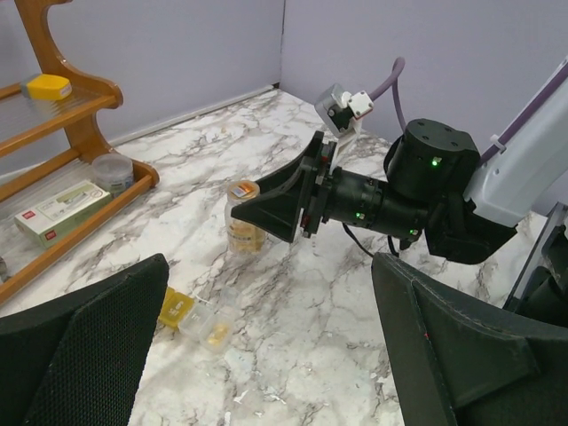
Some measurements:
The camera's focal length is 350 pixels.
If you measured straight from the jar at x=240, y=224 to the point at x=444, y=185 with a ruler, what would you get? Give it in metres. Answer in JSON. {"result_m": 0.226}
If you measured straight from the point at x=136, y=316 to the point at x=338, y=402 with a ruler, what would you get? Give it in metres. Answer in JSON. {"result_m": 0.327}
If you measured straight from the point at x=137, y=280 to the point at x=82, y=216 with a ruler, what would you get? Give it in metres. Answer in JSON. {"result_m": 0.460}
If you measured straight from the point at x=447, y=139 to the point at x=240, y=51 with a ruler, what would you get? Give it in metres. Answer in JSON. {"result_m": 0.687}
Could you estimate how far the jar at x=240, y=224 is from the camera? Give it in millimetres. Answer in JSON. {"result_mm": 417}
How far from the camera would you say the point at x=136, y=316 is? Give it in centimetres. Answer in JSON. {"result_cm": 11.5}
